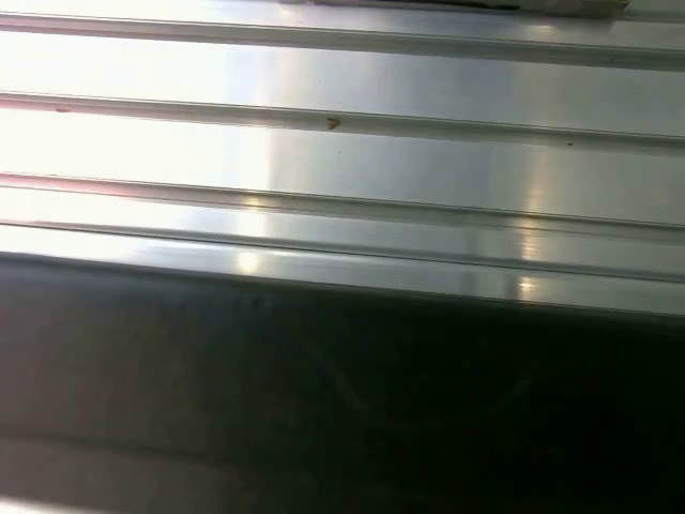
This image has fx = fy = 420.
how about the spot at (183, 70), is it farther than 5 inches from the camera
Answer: yep
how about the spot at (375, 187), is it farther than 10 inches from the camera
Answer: nope
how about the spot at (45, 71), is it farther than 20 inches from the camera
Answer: nope
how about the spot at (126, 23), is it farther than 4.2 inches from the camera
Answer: yep
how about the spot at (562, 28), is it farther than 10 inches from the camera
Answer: nope
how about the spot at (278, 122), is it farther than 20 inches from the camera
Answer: nope
